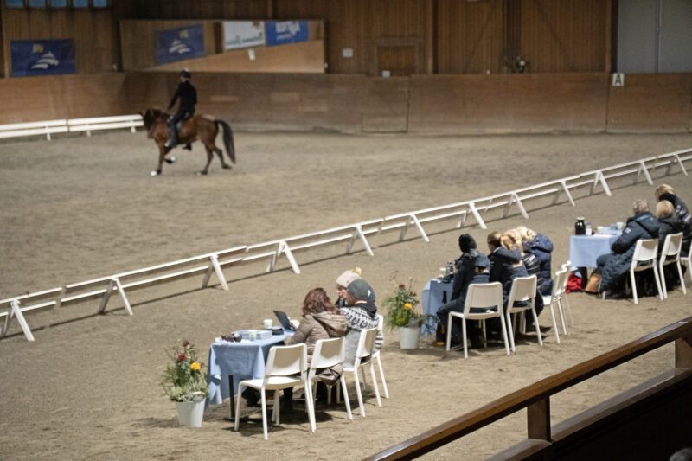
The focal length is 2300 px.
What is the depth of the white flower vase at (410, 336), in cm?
1912.5
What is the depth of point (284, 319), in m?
16.641
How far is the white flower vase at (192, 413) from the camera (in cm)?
1525.0
